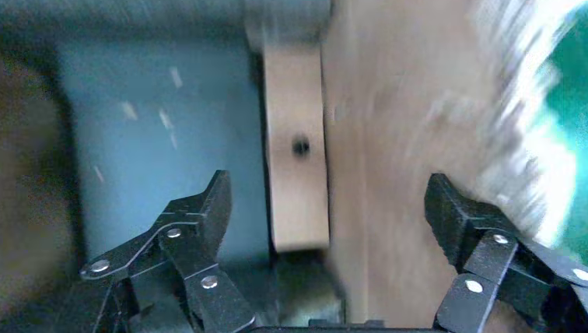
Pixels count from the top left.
0.4 meters: is the box located at <297, 177> farther than that from the camera? Reply YES or NO.
NO

If you measured straight from the point at <168, 103> to the box located at <297, 177> with a ruler, what would you get (m)? No need to be exact.
0.14

Tell me the distance from the viewpoint to the point at <246, 125>. Use m. No need to be exact.
0.34

What depth would a depth sensor at the camera report for the point at <246, 50> (m)? No need to be exact.
0.31

Work out how far the point at <232, 147> is from the camera's viewpoint. Use m. No need to be exact.
0.34

What's the range from the camera to the point at <53, 201> (m)? No need to be exact.
0.32

The point at <232, 147> is how far from the point at <246, 50> (m)? No need to be exact.
0.10

How far is the point at <220, 71> from the point at <134, 172> (m)? No need to be exact.
0.13

